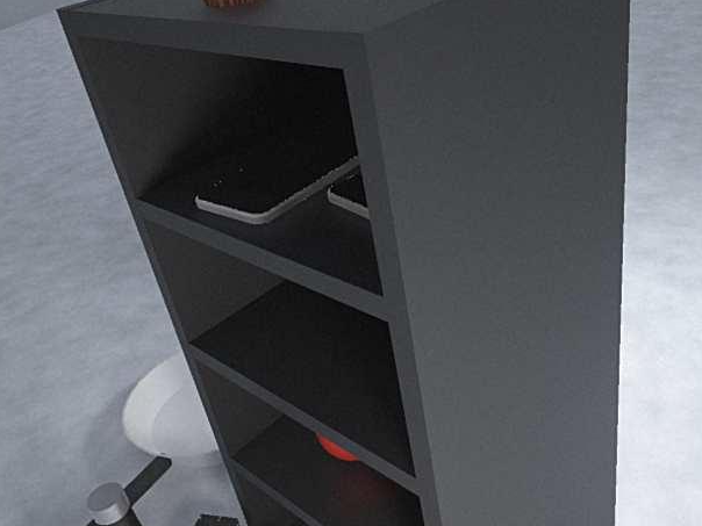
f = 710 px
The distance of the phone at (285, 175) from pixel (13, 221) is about 143 cm.
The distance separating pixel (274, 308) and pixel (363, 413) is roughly 17 cm.
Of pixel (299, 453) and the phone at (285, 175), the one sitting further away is pixel (299, 453).
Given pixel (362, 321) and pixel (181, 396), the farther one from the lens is pixel (181, 396).
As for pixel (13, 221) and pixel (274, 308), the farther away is pixel (13, 221).
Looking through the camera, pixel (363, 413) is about 53 cm away.
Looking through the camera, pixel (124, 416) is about 98 cm away.
